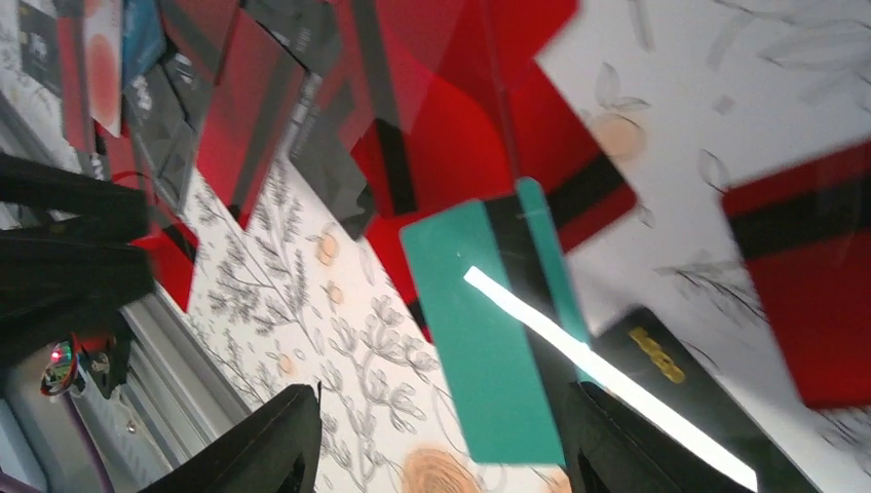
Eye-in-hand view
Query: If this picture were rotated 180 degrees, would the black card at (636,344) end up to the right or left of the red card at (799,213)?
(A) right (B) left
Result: (A) right
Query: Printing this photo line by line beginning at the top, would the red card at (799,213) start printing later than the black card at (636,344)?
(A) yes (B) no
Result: (B) no
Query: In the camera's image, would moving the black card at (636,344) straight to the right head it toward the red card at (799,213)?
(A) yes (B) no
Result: (A) yes
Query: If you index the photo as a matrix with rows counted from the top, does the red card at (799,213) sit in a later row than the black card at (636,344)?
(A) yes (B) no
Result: (B) no
